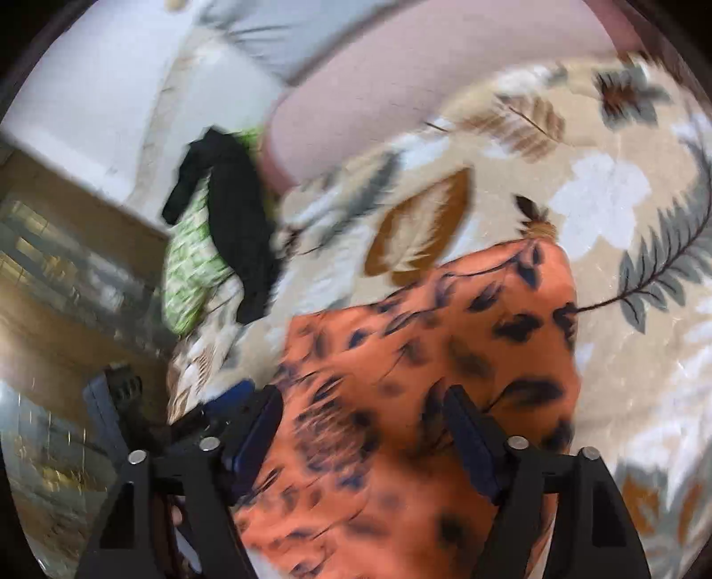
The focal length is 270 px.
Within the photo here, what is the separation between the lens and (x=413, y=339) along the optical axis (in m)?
0.18

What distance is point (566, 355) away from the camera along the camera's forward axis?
117 mm

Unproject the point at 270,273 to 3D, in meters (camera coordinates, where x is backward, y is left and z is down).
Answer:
(-0.469, 0.161, -0.070)

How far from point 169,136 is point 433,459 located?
114.0 centimetres

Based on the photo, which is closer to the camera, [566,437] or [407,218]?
[566,437]

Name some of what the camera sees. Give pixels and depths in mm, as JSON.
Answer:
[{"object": "orange garment", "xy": [427, 348], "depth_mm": 168}]

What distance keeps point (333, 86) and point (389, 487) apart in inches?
20.76

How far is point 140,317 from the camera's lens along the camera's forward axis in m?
0.93

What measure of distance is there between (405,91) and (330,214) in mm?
233

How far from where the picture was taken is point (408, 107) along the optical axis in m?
0.31

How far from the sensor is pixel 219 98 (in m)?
0.54

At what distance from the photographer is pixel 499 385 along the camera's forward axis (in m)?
0.13

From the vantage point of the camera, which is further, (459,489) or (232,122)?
(232,122)

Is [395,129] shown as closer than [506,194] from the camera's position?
No

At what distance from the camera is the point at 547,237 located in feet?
0.58

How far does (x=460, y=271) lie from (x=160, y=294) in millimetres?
1303

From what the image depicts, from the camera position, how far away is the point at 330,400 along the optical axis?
197 mm

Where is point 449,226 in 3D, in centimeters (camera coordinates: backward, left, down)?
(-25.2, -8.8, -8.6)
